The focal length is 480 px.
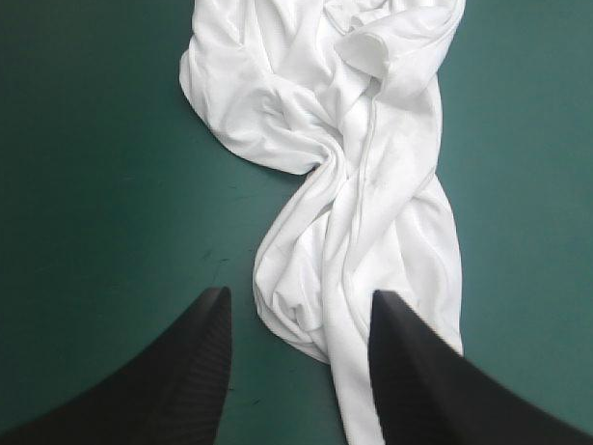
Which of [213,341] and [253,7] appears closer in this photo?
[213,341]

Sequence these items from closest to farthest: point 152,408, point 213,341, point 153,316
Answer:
point 152,408, point 213,341, point 153,316

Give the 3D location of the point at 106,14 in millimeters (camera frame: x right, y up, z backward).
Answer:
(-156, 170, -386)

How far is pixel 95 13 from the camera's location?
0.385m

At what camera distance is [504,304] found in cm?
36.1

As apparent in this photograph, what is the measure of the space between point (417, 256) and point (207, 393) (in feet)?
0.893

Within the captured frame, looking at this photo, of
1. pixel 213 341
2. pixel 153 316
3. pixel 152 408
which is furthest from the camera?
pixel 153 316

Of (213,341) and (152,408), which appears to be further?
(213,341)

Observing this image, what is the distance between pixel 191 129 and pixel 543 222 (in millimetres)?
284

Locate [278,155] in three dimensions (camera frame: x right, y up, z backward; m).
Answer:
(-0.014, 0.051, -0.365)

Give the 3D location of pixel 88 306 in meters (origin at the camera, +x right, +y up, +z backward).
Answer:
(-0.146, -0.058, -0.339)

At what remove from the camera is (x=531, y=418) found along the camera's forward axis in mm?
70

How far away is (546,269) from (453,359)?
1.062 feet

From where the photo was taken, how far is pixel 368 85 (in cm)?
37.7

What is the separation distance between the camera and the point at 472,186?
378 mm

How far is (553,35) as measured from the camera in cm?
40.9

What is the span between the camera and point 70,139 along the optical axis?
1.188ft

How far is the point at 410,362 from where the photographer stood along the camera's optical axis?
8.9 cm

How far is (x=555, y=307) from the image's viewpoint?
1.191 feet

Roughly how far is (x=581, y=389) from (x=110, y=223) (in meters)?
0.362

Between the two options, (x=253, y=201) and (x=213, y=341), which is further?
(x=253, y=201)

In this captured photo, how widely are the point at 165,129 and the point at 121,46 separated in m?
0.081

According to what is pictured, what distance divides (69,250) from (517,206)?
339 millimetres
